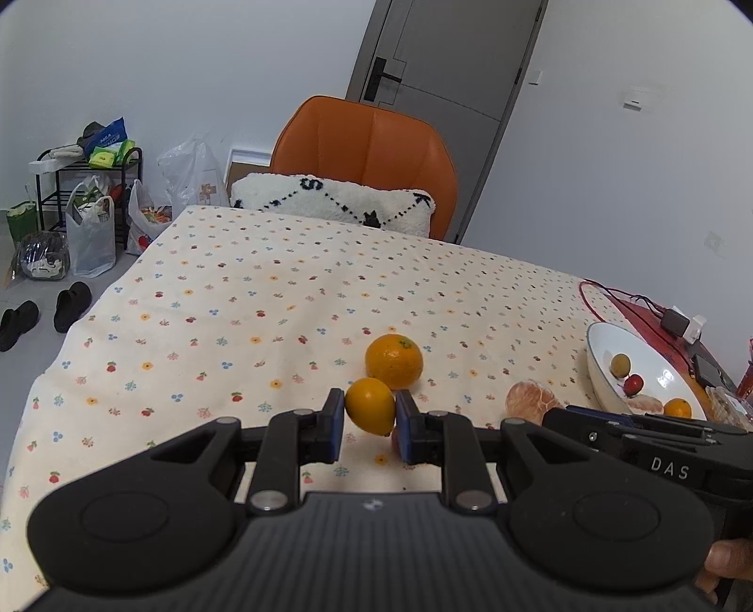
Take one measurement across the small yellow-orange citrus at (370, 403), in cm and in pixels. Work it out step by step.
True size: about 2.5 cm
Edges: (370, 377), (370, 433)
Size in the image = 433 - 377 = 56 px
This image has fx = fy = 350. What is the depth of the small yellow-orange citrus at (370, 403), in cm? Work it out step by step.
Distance from the camera = focal length * true size / size in the image = 350 * 2.5 / 56 = 15.6 cm
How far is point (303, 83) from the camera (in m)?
1.40
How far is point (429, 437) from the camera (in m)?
0.10
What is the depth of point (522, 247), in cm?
152.8
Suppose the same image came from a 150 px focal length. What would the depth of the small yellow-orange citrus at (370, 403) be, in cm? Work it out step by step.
Distance from the camera = focal length * true size / size in the image = 150 * 2.5 / 56 = 6.7 cm
